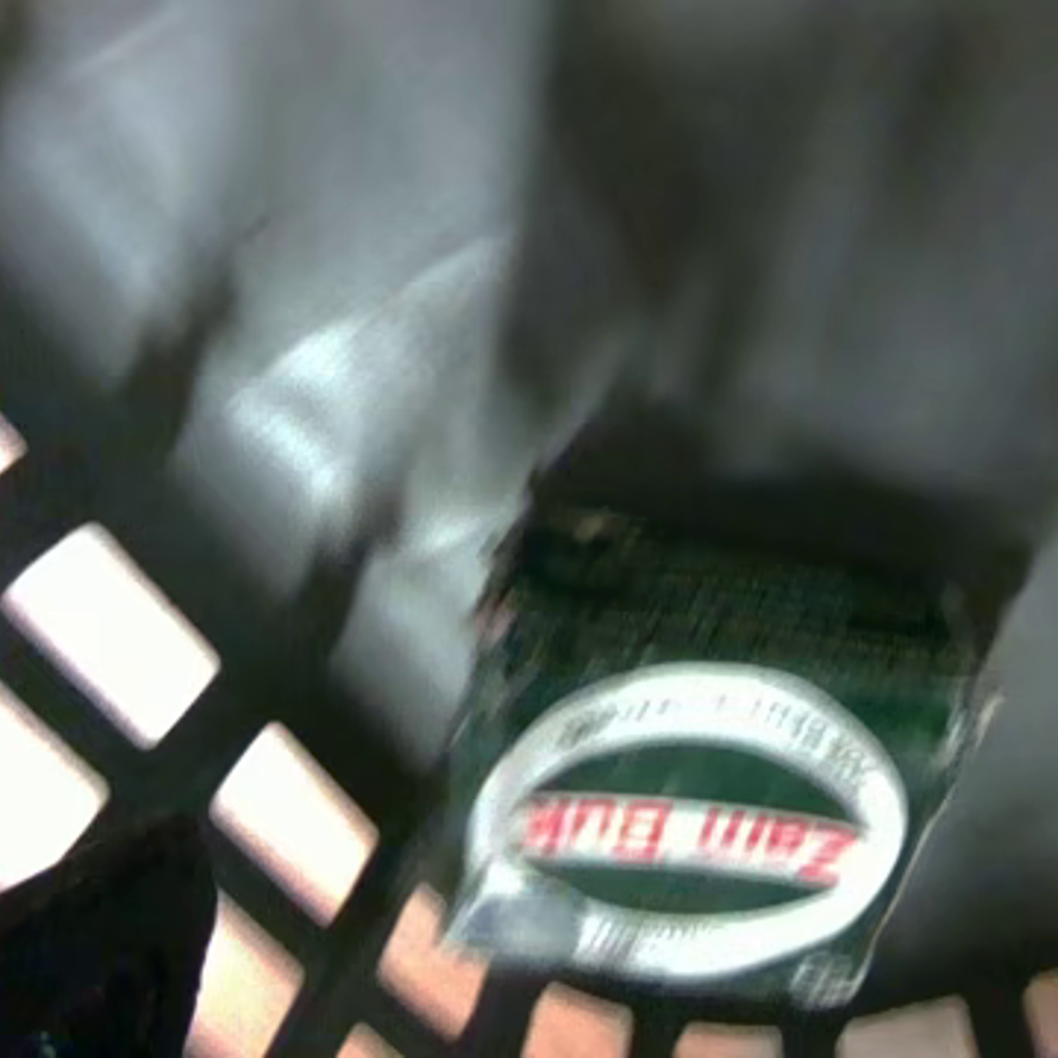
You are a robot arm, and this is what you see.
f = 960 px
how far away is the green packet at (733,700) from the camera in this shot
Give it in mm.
110 mm from the camera.
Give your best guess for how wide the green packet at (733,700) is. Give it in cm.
About 5.9 cm, judging by the image.
